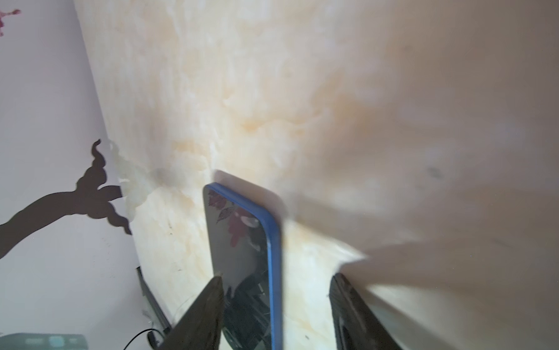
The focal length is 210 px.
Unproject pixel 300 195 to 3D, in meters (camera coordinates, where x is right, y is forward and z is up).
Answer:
(0.010, 0.103, -0.009)

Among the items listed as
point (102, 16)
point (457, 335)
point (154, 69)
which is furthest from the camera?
point (102, 16)

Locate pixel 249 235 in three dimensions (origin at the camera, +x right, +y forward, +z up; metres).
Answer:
(-0.018, 0.123, -0.033)

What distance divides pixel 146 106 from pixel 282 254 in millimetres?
209

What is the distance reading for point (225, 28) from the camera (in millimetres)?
110

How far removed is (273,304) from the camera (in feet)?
0.41

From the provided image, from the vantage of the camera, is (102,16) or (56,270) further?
(56,270)

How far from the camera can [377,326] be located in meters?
0.07

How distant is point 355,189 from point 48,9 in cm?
63.4

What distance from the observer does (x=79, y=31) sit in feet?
1.36

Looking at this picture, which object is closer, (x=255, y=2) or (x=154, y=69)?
(x=255, y=2)

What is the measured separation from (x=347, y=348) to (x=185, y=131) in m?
0.17

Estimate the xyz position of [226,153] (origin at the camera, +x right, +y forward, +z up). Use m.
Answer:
(-0.035, 0.137, 0.014)

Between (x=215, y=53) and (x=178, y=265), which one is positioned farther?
(x=178, y=265)

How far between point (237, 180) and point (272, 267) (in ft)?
0.17

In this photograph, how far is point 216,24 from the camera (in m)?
0.11

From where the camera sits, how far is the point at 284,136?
0.10m

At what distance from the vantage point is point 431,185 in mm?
65

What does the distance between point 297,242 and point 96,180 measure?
1.876 feet

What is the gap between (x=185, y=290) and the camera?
28.4cm

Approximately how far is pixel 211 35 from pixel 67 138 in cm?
51.8

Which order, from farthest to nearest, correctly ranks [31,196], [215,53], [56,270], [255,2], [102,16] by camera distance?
[56,270]
[31,196]
[102,16]
[215,53]
[255,2]

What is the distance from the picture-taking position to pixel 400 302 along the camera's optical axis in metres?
0.08
